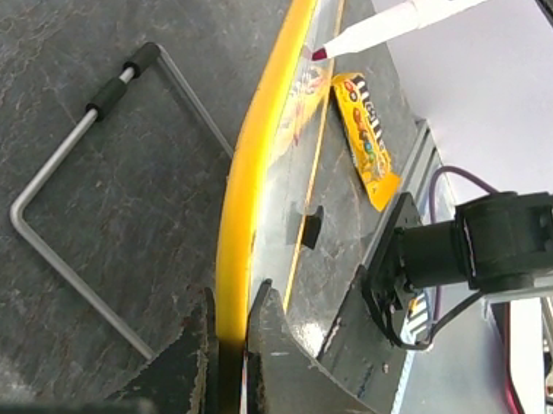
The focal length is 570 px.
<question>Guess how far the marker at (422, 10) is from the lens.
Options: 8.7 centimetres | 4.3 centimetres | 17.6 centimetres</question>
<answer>17.6 centimetres</answer>
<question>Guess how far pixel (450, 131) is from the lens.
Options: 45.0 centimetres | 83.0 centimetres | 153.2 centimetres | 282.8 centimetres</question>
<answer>83.0 centimetres</answer>
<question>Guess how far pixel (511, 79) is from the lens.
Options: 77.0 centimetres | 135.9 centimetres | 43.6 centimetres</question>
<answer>77.0 centimetres</answer>
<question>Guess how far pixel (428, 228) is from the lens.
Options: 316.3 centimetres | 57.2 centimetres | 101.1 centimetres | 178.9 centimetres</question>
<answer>57.2 centimetres</answer>
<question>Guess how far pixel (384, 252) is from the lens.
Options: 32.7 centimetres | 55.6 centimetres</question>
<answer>55.6 centimetres</answer>
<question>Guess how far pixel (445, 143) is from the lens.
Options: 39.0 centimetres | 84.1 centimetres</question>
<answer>84.1 centimetres</answer>
